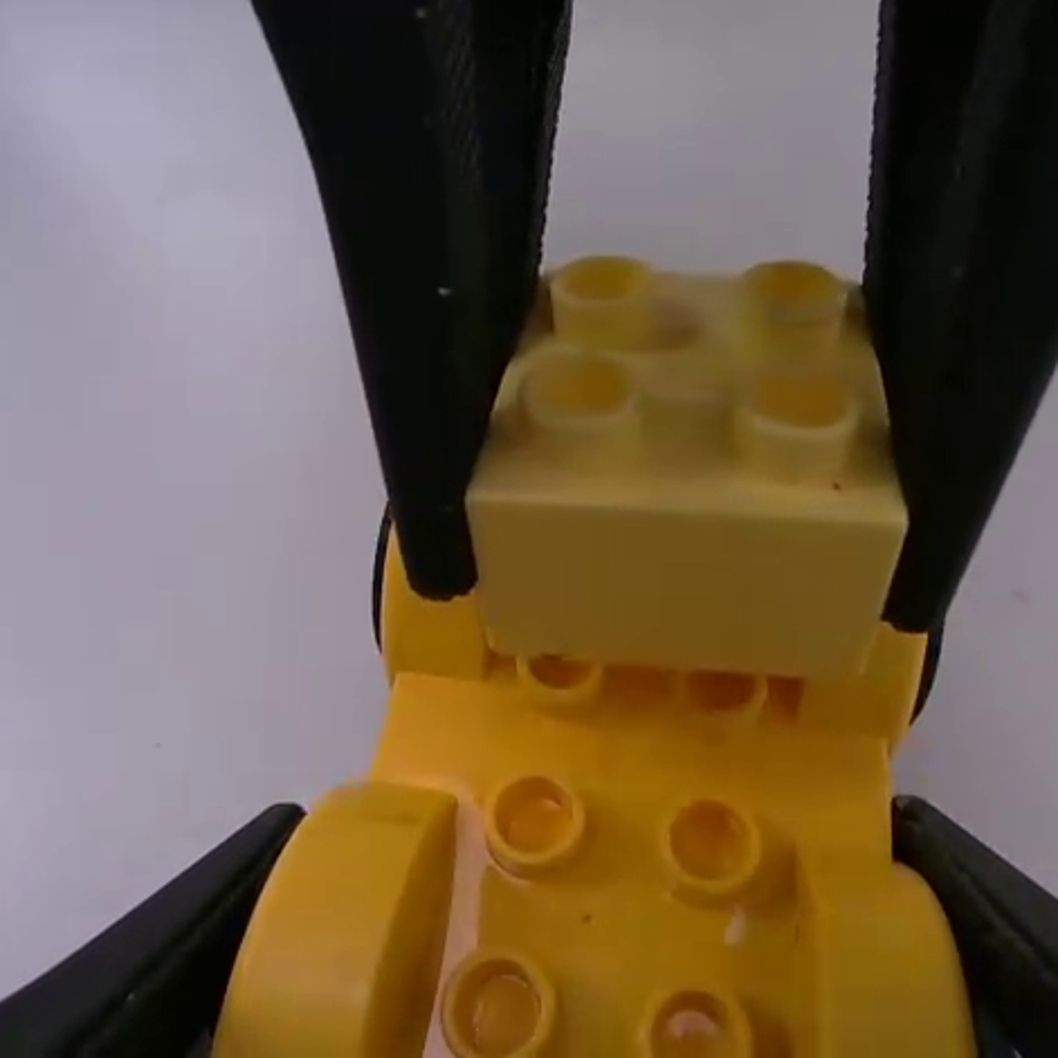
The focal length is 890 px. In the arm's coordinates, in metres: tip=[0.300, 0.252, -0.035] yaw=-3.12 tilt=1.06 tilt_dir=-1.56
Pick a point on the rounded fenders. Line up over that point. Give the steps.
Rounded fenders: pixel (351, 933)
Spot straight below the gripper: (595, 852)
Offset right in the picture ~ -0.019 m
Offset up in the picture ~ -0.013 m
Picture right, in the arm's axes = (cos(yaw), sin(yaw)) = (cos(-3.12), sin(-3.12)) = (-1.000, -0.022)
Picture up, in the arm's axes = (-sin(yaw), cos(yaw)) = (0.022, -1.000)
Move = offset right * picture right + offset up * picture up = -0.019 * (-1.000, -0.022) + (-0.013) * (0.022, -1.000) = (0.019, 0.013) m
Goal = tip + move = (0.300, 0.252) + (0.019, 0.013) = (0.319, 0.265) m
Distance to move = sqrt(0.019**2 + 0.013**2) = 0.023 m
Lined up already (within 0.02 m)? 0.023 >= 0.02, so no
